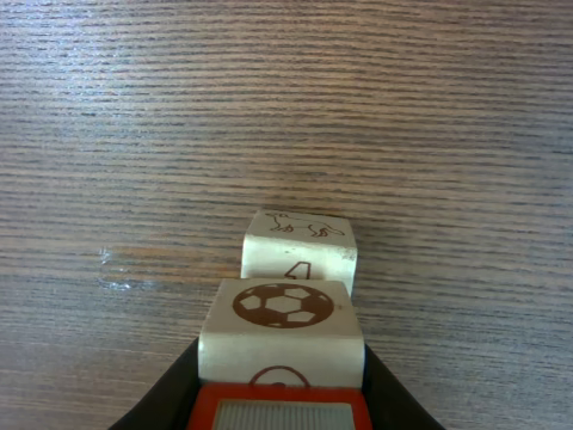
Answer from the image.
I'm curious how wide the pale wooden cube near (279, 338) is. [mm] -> 31 millimeters.
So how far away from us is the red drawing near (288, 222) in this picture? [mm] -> 115 millimeters.
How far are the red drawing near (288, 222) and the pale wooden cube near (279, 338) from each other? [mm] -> 48 millimeters.
